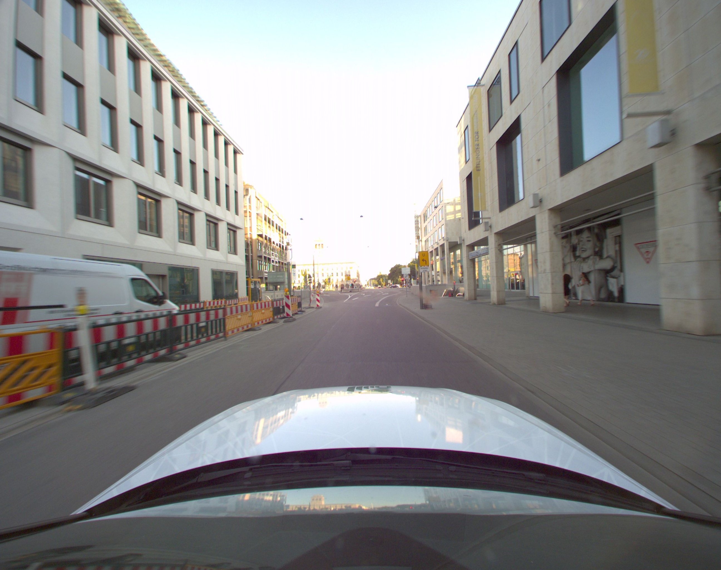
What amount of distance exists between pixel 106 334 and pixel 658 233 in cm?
1230

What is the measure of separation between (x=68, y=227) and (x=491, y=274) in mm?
19625

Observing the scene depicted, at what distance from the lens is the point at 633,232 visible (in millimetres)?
10986

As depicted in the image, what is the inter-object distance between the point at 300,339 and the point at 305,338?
6.2 inches

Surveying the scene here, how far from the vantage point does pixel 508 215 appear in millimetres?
14420

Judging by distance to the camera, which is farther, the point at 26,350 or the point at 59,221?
the point at 59,221

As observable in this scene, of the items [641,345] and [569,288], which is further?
[569,288]

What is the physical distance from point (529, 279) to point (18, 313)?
72.2ft

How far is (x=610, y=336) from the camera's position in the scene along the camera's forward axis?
6457 mm

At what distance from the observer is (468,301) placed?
19554mm

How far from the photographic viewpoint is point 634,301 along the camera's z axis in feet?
36.2

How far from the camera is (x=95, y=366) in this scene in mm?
4579

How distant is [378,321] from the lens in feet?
37.1

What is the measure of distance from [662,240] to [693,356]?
3.62 m

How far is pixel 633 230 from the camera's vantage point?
1093 centimetres

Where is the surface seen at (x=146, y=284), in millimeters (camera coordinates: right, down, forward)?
(-6281, 29, 7728)

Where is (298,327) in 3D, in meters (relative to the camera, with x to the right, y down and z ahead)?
(-2.59, 1.70, 10.46)

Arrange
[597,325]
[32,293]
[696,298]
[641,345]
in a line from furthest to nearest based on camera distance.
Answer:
[597,325] → [696,298] → [641,345] → [32,293]

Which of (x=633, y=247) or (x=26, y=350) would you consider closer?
(x=26, y=350)

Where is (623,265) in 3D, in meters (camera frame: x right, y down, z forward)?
(10.86, -0.76, 11.36)

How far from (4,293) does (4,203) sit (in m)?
6.06

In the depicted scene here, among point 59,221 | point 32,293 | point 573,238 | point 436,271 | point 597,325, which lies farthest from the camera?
point 436,271

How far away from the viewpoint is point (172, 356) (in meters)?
6.06
